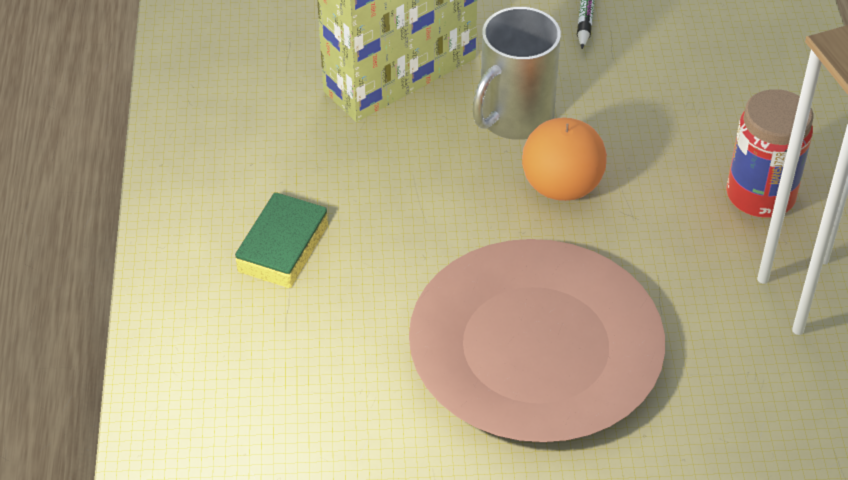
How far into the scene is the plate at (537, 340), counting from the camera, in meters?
Depth: 1.53m.
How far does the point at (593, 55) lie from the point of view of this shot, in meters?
It's roughly 1.79m from the lens.
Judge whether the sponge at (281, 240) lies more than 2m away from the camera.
no
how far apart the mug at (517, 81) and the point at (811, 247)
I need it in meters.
Roughly 0.33m in a straight line.
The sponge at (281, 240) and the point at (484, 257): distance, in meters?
Close to 0.20m.
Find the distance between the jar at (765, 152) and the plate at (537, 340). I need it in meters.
Close to 0.29m.
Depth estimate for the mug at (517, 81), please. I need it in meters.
1.65m.
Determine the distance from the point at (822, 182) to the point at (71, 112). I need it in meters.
1.53m
